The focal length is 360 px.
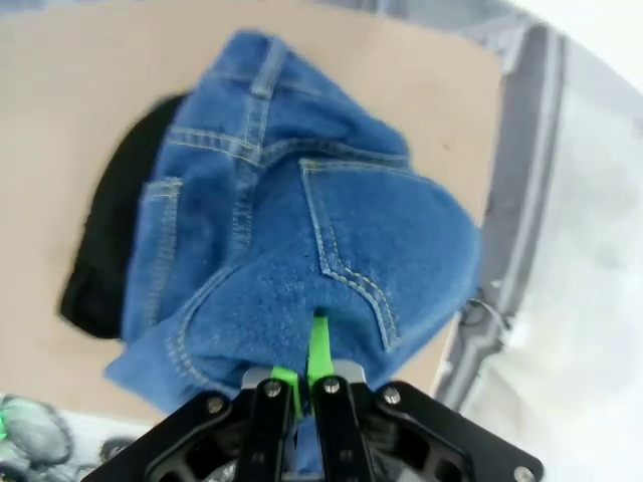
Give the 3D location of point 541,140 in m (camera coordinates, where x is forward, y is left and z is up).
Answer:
(1.413, -1.004, 0.502)

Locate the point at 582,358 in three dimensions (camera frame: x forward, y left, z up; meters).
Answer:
(1.136, -1.027, -0.430)

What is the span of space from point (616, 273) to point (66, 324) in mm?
1574

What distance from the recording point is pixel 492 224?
151.4 cm

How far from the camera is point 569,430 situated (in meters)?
1.10

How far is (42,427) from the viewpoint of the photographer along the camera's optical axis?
620 millimetres

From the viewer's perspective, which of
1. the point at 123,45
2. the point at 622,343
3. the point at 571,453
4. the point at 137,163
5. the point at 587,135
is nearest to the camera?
the point at 137,163

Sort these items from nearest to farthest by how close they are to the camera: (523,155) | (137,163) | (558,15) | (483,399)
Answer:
1. (137,163)
2. (558,15)
3. (523,155)
4. (483,399)

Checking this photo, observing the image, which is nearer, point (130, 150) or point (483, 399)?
point (130, 150)

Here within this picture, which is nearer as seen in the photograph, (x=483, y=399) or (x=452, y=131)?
(x=452, y=131)

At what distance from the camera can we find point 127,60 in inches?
13.13

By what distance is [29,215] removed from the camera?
0.36 m

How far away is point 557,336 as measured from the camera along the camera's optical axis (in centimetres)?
130.2

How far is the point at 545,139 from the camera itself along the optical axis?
1.40 m

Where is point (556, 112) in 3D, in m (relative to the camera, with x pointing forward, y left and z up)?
(1.353, -1.076, 0.627)

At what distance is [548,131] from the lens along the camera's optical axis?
1389mm

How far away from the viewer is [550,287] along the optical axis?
1388 millimetres

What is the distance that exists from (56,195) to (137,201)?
225mm

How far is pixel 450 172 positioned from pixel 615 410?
1220 mm

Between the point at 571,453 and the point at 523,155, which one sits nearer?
the point at 571,453

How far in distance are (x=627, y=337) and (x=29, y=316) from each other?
161.7 centimetres

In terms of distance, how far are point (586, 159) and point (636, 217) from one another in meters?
0.37

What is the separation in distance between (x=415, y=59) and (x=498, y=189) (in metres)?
1.26
